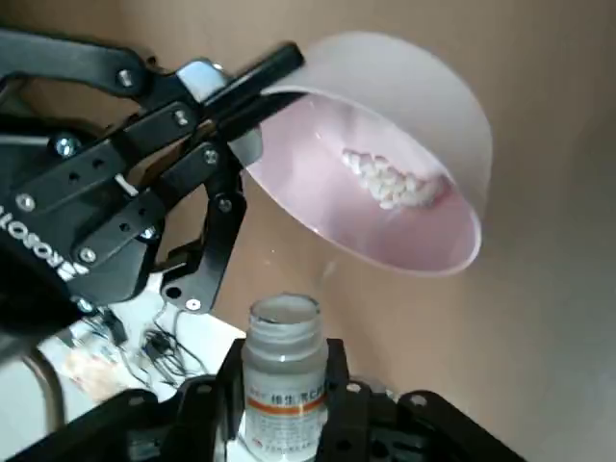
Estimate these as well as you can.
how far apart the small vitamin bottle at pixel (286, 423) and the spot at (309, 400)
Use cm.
1.1 cm

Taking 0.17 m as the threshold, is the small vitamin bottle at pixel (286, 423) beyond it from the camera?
Nope

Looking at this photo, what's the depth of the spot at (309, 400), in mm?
126 mm

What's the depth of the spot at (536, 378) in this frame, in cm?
35.6 cm

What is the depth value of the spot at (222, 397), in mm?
109 mm

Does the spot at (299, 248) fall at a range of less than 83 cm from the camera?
Yep

